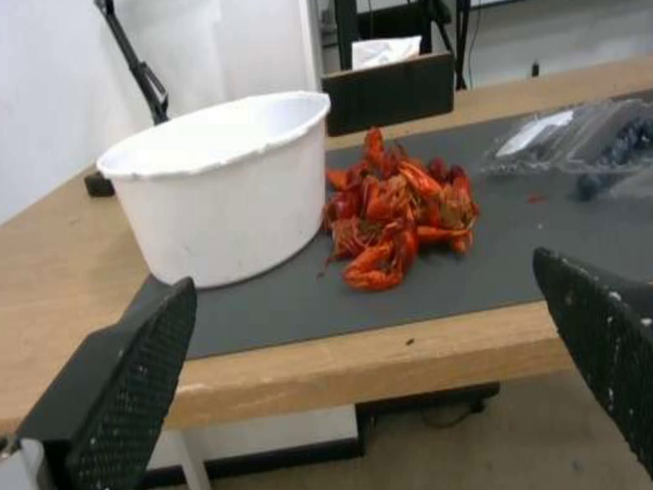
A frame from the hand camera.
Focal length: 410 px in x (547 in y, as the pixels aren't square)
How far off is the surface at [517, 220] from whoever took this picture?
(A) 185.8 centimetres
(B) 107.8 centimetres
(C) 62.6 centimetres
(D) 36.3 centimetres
(D)
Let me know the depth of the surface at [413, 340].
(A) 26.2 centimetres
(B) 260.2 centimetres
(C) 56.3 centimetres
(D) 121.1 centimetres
(A)
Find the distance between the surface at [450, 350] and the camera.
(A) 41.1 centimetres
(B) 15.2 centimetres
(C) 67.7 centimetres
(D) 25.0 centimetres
(D)
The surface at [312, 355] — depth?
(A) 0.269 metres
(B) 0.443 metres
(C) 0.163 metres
(A)
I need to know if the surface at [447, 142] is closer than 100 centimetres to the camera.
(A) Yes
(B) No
(A)
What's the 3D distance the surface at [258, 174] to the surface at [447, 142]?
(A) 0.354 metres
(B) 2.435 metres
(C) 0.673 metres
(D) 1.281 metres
(A)
